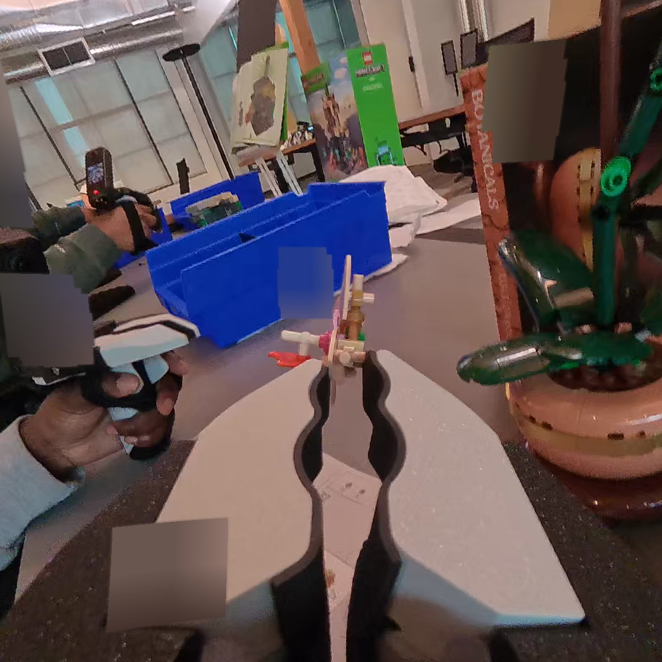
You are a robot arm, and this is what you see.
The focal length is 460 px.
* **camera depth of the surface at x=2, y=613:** 34.3 centimeters.
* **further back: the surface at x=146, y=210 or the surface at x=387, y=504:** The surface at x=146, y=210.
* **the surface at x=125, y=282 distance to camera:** 116.0 centimeters.
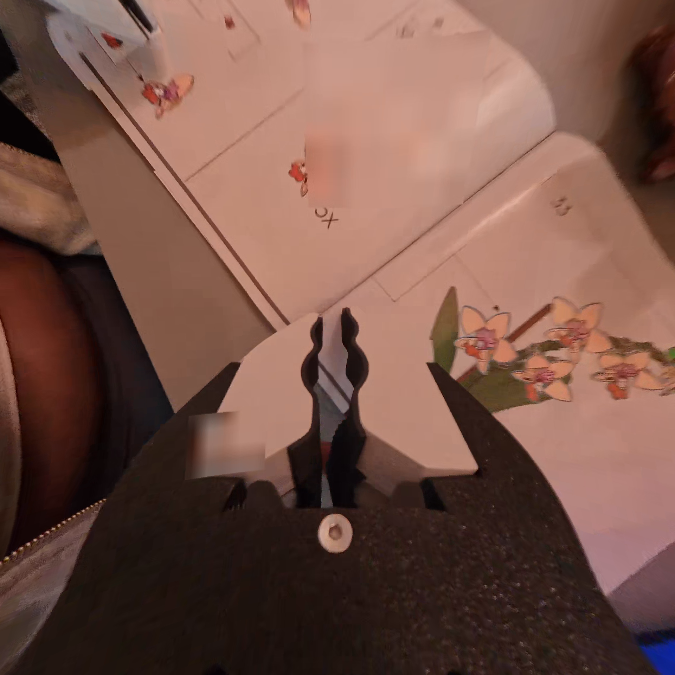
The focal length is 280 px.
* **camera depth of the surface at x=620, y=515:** 14.1 centimeters.
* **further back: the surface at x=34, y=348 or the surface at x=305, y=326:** The surface at x=34, y=348.
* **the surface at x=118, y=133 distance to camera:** 15.4 centimeters.
